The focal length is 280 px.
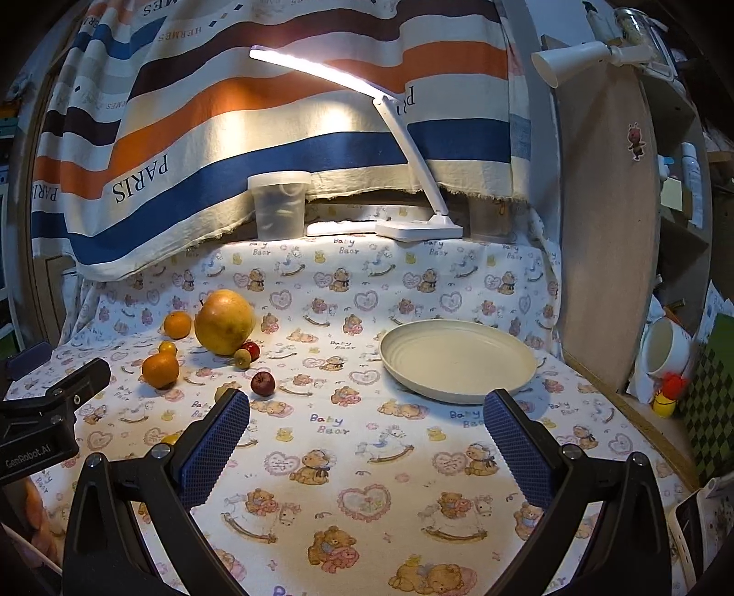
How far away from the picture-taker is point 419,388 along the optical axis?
0.265 metres

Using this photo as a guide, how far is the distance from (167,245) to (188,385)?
0.229 m

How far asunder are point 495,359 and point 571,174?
332mm

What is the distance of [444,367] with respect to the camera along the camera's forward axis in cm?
32.6

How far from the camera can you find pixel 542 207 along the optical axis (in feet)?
1.325

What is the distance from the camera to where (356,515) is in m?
0.149

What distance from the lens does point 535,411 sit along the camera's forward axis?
0.256m

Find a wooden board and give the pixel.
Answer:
(605, 229)

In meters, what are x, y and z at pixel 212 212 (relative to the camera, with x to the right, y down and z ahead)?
(-0.234, -0.147, 0.362)

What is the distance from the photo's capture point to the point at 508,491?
15.7 cm

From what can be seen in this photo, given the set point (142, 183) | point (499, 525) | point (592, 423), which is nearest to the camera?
point (499, 525)

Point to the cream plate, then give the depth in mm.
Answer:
(458, 360), 342 mm

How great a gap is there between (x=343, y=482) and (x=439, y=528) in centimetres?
7.8

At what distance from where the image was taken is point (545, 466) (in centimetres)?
5.7

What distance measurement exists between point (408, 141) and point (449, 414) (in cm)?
36.7

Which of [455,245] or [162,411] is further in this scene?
[455,245]

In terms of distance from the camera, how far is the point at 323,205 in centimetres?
50.0

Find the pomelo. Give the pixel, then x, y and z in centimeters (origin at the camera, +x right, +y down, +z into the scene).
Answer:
(225,322), at (-17.6, 1.5, 31.8)

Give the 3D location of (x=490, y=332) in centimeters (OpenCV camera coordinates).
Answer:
(18.1, 3.3, 38.7)

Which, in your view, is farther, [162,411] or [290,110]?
[290,110]
